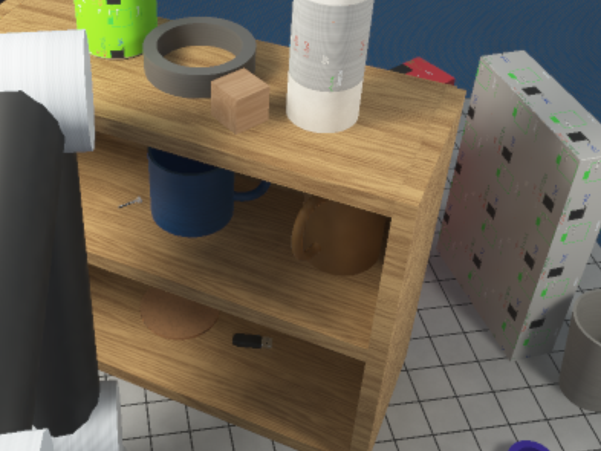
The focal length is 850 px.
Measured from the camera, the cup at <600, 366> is 89.5 centimeters away.
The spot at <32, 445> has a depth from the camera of 41.9 centimeters.
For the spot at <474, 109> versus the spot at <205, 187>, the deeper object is the spot at <474, 109>.
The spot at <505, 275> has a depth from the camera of 96.5 centimeters.
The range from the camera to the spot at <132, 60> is 75.1 centimeters.
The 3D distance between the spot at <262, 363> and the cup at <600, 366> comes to 34.0 centimeters.
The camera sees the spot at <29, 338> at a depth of 47.0 centimeters.
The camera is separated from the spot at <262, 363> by 94.1 centimeters.
